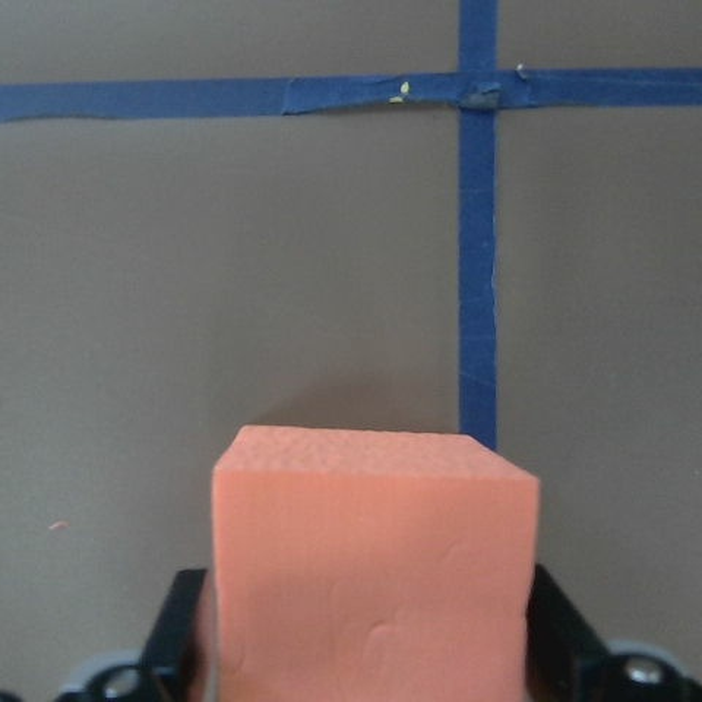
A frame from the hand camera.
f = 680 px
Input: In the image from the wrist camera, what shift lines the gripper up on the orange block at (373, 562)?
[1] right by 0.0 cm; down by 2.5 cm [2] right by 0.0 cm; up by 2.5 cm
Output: 2
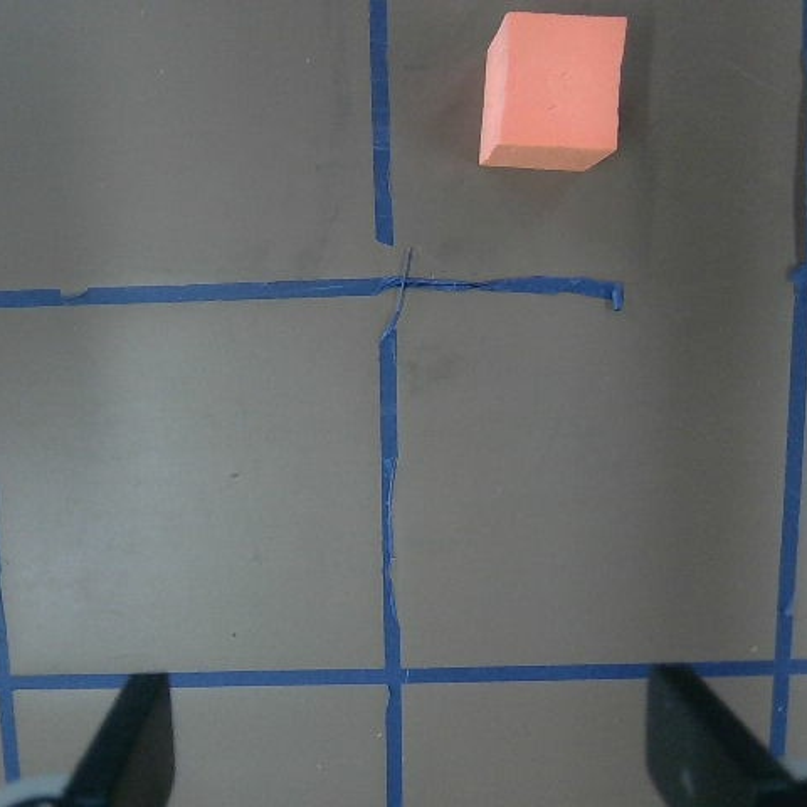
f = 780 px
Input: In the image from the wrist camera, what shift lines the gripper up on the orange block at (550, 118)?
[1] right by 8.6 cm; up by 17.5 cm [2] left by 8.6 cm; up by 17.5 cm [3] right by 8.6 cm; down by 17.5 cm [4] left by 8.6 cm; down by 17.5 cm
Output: 1
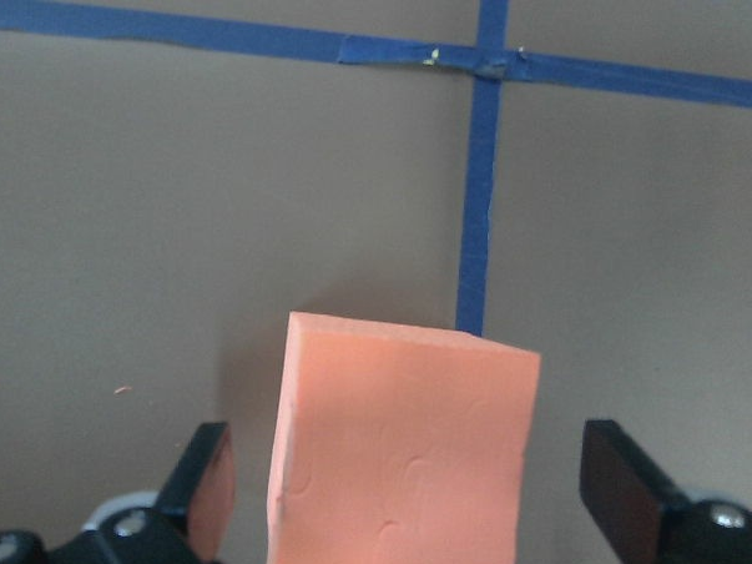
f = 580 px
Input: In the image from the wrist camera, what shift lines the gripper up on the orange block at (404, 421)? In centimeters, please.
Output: Left by 0.1 cm; up by 1.6 cm.
